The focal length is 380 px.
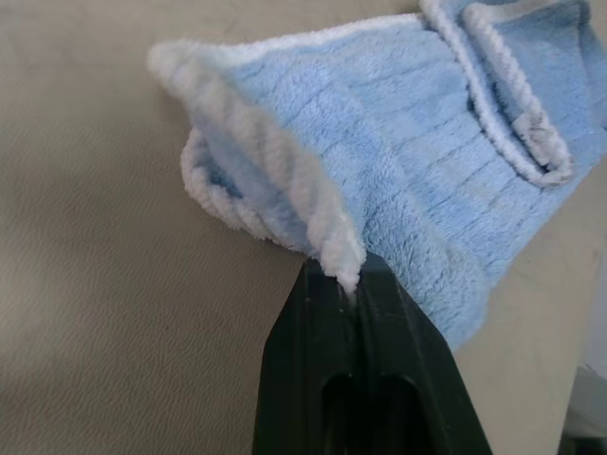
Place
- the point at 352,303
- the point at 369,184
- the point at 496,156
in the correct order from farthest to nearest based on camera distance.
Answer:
the point at 496,156, the point at 369,184, the point at 352,303

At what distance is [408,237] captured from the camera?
10.0cm

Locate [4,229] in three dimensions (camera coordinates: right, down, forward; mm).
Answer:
(-71, 0, 88)

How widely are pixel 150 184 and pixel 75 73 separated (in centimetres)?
4.0

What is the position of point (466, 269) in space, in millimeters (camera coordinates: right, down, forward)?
(45, 11, 103)

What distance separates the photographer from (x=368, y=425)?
0.06 meters

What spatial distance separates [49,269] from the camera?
8.9 cm

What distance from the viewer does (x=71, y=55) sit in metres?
0.11

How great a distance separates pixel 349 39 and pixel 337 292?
100 mm

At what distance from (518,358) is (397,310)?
0.332 feet

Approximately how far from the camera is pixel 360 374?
63 millimetres

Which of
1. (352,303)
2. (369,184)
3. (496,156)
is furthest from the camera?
(496,156)

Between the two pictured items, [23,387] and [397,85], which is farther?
[397,85]

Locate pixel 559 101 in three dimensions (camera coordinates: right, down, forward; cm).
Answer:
(12.0, -6.0, 17.4)

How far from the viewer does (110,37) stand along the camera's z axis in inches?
4.54

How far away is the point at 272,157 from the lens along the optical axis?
0.09m

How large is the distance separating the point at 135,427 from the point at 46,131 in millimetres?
80

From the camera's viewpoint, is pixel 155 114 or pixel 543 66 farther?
pixel 543 66

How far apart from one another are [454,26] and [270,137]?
4.60 inches

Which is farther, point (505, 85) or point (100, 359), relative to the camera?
point (505, 85)

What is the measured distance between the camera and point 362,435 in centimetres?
6.1

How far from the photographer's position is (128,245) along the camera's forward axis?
0.10 metres
